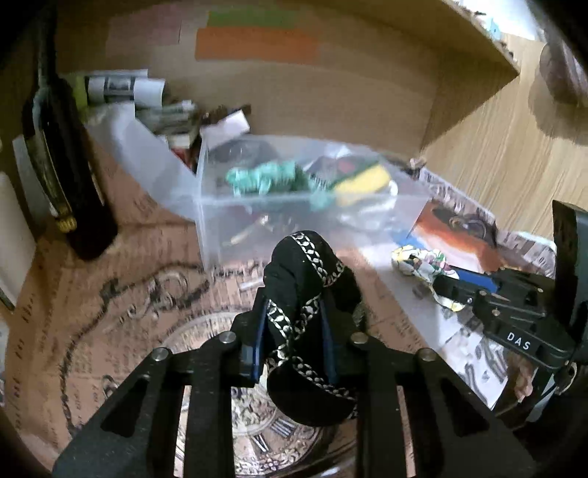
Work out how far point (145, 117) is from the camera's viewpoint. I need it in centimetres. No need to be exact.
About 21 cm
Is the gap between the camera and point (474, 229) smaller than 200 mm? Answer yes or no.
No
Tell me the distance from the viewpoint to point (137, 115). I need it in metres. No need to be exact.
About 0.20 m
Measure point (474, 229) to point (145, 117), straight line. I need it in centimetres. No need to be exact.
About 58 cm
